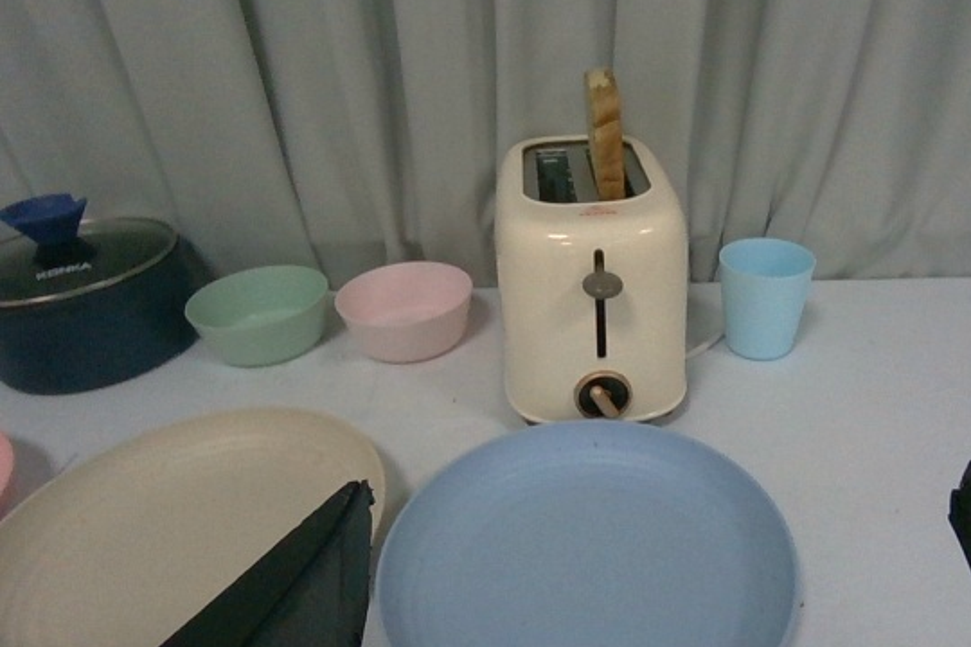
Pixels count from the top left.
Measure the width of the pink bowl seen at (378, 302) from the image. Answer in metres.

Looks like 0.110 m.

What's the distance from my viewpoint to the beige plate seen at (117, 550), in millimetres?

About 426 mm from the camera.

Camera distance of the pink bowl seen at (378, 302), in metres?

Close to 0.658 m.

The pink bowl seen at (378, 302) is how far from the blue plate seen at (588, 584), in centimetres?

~36.1 cm

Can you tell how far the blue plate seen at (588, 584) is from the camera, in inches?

I'd say 15.7 in.

